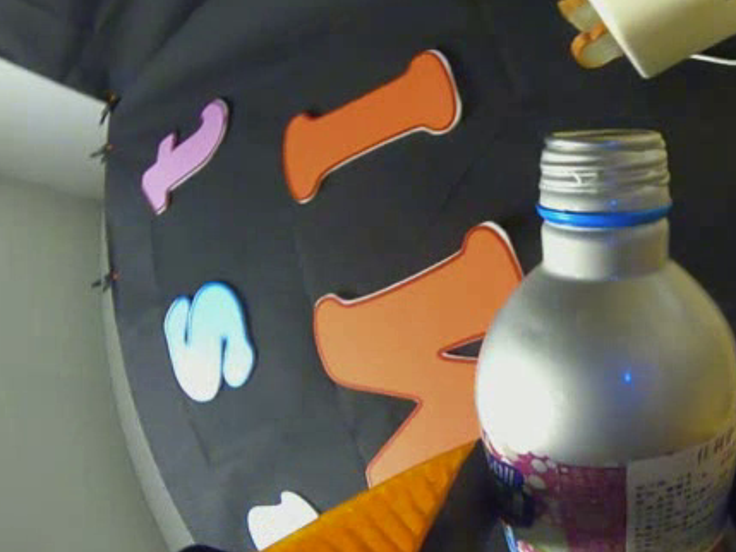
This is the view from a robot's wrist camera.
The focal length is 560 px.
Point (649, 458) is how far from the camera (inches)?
3.5 inches
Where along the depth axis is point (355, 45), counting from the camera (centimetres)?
68.4 centimetres
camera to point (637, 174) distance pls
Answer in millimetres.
88 millimetres
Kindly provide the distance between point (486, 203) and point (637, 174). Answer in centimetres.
55.0 centimetres
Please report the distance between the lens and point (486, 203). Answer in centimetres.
62.5 centimetres
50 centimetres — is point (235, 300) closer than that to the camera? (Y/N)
N
